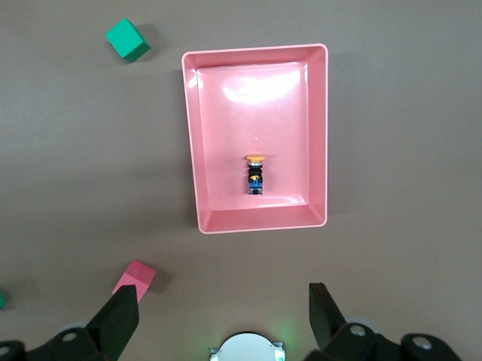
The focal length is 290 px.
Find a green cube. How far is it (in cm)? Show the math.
Pixel: (124, 37)
Edge pixels: (116, 50), (139, 32)
Apparent size = √((139 - 116)² + (50 - 32)²) = 29 px
Actual size ≈ 5.3 cm
Distance = focal length × actual size / apparent size = 290 × 5.3 / 29 = 53.0 cm
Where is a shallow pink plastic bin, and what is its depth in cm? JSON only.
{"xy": [257, 101], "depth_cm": 58.8}
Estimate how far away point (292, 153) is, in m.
0.61
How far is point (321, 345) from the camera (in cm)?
12.2
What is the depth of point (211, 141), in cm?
60.8
